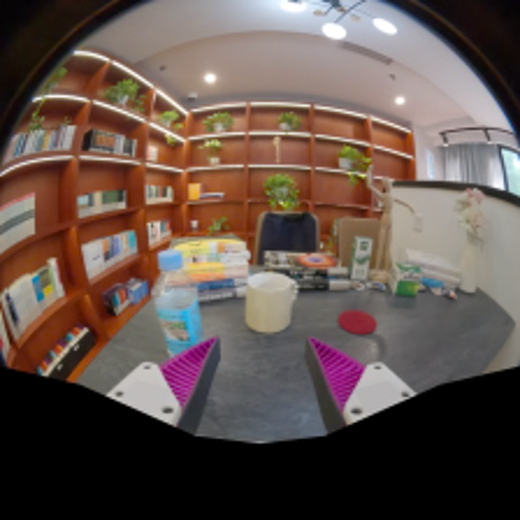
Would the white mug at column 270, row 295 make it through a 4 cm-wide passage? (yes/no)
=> No
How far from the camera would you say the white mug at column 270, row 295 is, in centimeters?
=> Approximately 32.9 cm
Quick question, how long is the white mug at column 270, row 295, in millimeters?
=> Approximately 111 mm
